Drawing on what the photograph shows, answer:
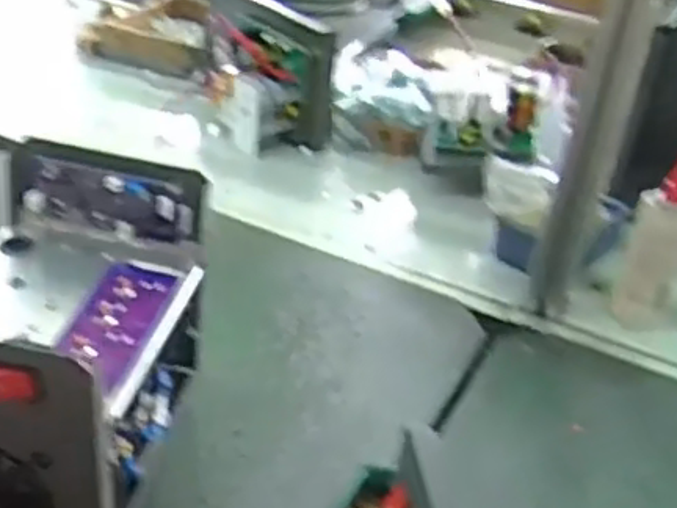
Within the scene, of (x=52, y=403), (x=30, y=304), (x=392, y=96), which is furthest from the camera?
(x=392, y=96)

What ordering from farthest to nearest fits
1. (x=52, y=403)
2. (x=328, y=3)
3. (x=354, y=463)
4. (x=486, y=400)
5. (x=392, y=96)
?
1. (x=328, y=3)
2. (x=392, y=96)
3. (x=486, y=400)
4. (x=354, y=463)
5. (x=52, y=403)

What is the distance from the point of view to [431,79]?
1173 mm

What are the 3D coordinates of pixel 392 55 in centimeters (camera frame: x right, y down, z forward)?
(7.2, -26.5, 123.3)

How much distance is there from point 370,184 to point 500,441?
502 millimetres

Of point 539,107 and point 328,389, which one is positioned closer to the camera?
point 328,389

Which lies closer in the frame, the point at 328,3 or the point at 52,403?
the point at 52,403

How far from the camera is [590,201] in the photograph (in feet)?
2.805

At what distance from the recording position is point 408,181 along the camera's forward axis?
44.35 inches

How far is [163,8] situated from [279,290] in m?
0.715

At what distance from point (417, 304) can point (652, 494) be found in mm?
266

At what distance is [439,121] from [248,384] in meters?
0.449

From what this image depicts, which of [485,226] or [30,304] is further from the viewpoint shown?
[485,226]

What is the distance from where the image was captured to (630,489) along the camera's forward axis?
2.344 ft

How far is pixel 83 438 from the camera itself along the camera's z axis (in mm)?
500

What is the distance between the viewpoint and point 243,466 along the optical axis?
691 millimetres

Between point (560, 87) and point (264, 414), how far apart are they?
54.2 cm

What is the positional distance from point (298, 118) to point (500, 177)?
302mm

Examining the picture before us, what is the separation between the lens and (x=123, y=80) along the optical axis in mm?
1255

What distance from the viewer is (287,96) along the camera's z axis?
1.102 metres

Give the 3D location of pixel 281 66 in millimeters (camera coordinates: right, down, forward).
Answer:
(-70, -229, 1125)

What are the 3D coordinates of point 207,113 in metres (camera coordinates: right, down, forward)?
(-0.166, -0.178, 1.170)

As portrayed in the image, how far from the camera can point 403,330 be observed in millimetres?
849
